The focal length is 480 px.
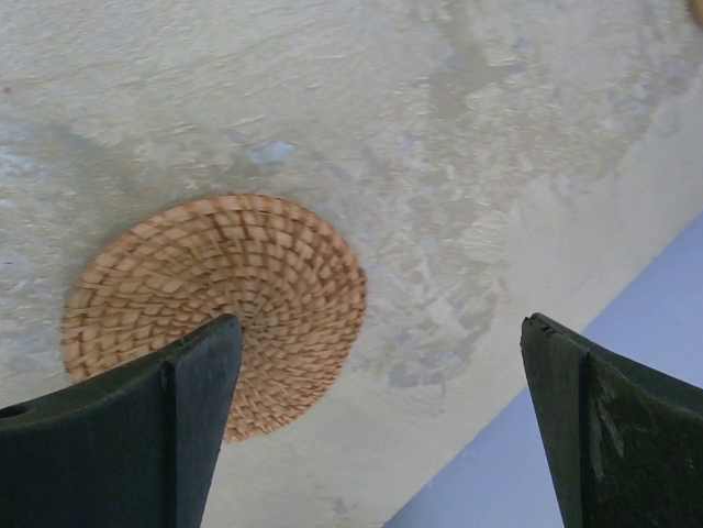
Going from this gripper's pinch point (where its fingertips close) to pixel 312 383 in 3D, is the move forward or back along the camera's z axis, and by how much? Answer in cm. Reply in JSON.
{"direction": "forward", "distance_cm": 6.2}

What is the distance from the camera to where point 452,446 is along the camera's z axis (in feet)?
1.035

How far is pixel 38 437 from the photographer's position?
0.213ft

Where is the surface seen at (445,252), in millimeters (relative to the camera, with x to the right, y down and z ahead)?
(45, -5, 223)

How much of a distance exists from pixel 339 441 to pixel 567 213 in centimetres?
17.5

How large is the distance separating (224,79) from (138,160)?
35 millimetres

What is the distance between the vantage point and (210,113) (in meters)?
0.151

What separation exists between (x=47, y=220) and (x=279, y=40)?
88mm

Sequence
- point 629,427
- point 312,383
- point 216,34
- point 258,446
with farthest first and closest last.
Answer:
1. point 258,446
2. point 312,383
3. point 216,34
4. point 629,427

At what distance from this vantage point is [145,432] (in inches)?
3.61

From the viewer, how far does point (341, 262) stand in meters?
0.187

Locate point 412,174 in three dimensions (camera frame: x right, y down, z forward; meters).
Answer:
(0.025, -0.036, 0.194)

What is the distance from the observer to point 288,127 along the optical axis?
0.163 meters

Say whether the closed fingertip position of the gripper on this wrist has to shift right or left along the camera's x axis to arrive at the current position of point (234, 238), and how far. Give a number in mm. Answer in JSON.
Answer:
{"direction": "left", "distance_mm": 48}

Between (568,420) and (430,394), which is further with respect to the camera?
(430,394)

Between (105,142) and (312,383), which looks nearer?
(105,142)

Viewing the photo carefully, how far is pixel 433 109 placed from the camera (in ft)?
0.599

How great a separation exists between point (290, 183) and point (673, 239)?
0.301 metres

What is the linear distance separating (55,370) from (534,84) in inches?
8.40

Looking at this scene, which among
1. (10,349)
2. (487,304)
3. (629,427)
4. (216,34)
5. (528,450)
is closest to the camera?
(629,427)

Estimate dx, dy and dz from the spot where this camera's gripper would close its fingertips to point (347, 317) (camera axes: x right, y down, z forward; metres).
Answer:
(-0.011, 0.004, 0.050)

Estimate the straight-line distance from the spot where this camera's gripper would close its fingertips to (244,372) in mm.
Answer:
70

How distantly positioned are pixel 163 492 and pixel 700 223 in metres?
0.375

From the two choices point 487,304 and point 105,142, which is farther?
point 487,304

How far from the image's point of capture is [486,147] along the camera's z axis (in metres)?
0.202

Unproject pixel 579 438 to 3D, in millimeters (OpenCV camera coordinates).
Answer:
(51, 39, 101)

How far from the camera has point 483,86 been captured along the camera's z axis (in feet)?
0.613
